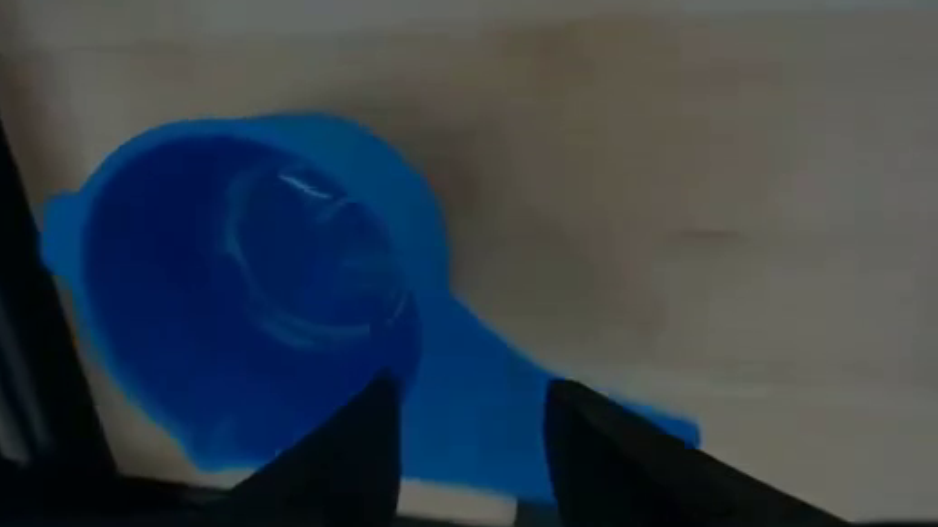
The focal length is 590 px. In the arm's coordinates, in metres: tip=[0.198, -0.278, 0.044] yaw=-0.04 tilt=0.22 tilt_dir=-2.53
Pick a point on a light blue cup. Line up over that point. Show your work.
Light blue cup: pixel (245, 249)
Going straight down, the gripper lands at: (498, 274)
Offset right in the image ≈ -0.072 m
Offset up in the image ≈ 0.004 m
Image right, in the arm's axes = (cos(yaw), sin(yaw)) = (cos(-0.04), sin(-0.04)) = (0.999, -0.040)
Image up, in the arm's axes = (-sin(yaw), cos(yaw)) = (0.040, 0.999)
Move = offset right * image right + offset up * image up = -0.072 * (0.999, -0.040) + 0.004 * (0.040, 0.999) = (-0.072, 0.007) m
Goal = tip + move = (0.198, -0.278) + (-0.072, 0.007) = (0.126, -0.271) m
Length of the move = sqrt((-0.072)^2 + 0.007^2) = 0.072 m
Lined up already (within 0.02 m)? 0.072 >= 0.02, so no
